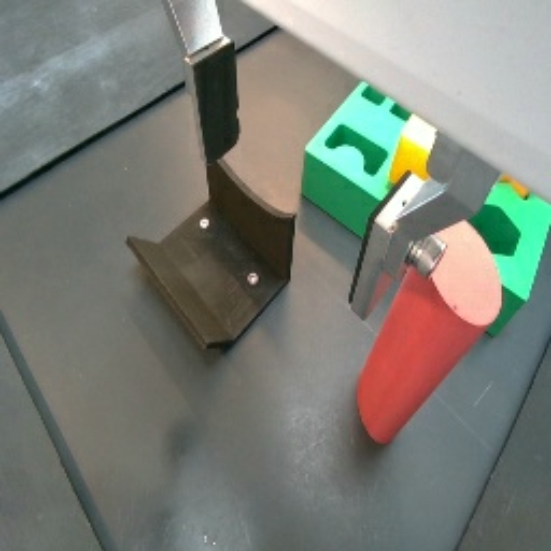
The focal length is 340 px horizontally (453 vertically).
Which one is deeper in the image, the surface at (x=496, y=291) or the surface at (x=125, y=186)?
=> The surface at (x=125, y=186).
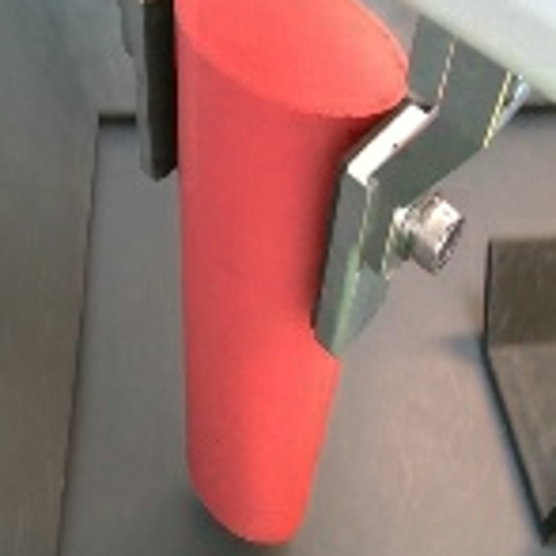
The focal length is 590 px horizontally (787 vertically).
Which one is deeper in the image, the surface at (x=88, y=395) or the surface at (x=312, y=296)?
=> The surface at (x=88, y=395).
